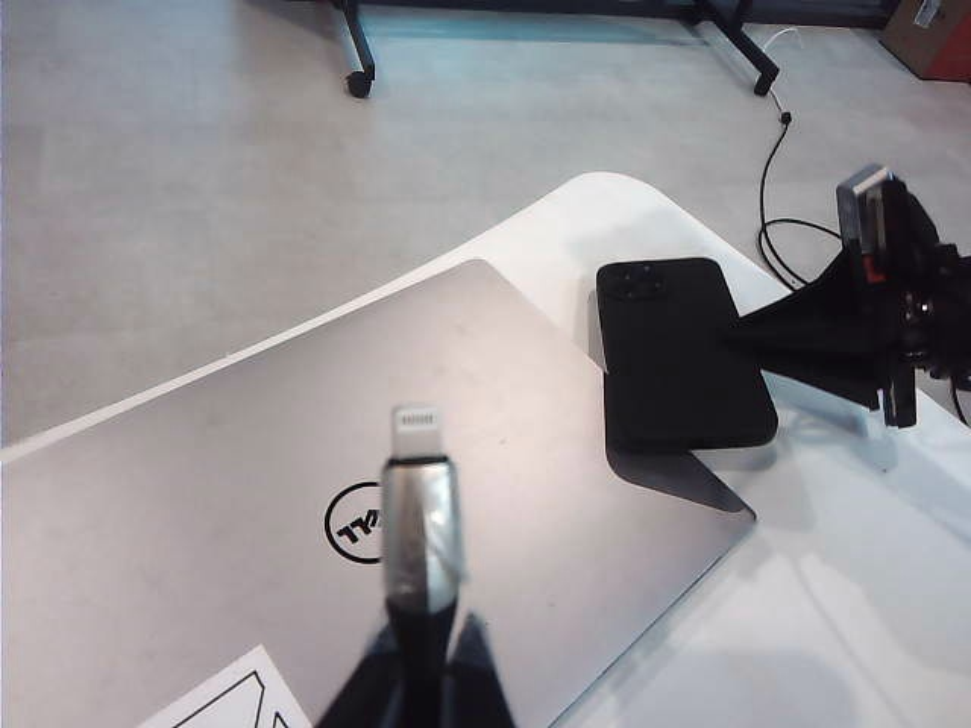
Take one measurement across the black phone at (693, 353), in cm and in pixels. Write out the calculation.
Actual size ≈ 8.1 cm
Edge pixels: (606, 360), (743, 350)
Apparent size = √((743 − 606)² + (360 − 350)²) = 137 px
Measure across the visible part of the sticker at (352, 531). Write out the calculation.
Actual size ≈ 3.5 cm
Edge pixels: (352, 486), (352, 560)
Apparent size = 560 − 486 = 74 px
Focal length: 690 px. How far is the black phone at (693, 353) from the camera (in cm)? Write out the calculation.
Distance = focal length × actual size ÷ apparent size = 690 × 8.1 ÷ 137 = 40.8 cm
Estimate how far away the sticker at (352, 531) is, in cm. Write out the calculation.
Distance = focal length × actual size ÷ apparent size = 690 × 3.5 ÷ 74 = 32.6 cm
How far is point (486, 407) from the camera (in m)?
0.367
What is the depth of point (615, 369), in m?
0.392
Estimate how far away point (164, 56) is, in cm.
177.6
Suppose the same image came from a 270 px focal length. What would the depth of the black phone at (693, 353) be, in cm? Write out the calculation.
Distance = focal length × actual size ÷ apparent size = 270 × 8.1 ÷ 137 = 16.0 cm
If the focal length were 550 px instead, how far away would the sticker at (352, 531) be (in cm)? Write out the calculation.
Distance = focal length × actual size ÷ apparent size = 550 × 3.5 ÷ 74 = 26.0 cm
